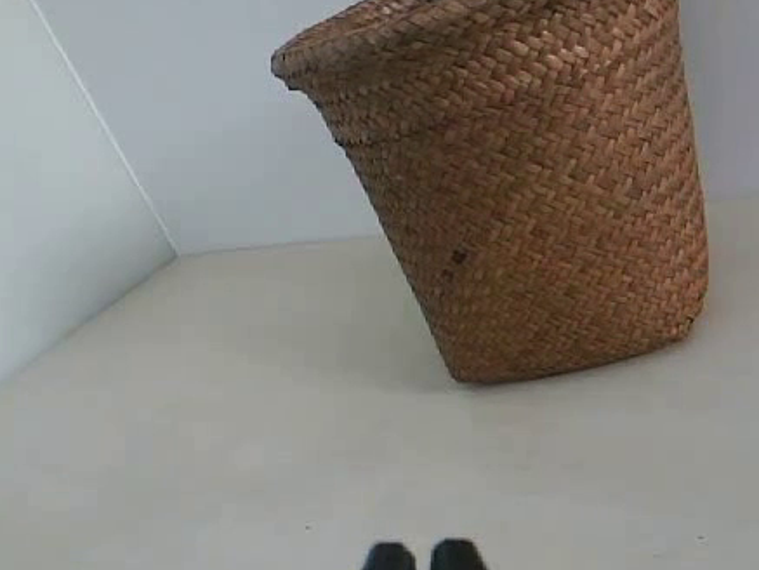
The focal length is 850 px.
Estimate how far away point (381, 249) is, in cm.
91.1
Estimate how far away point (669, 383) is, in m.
0.51
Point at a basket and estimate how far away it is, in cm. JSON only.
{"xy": [513, 125], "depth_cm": 45.3}
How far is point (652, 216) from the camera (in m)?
0.50
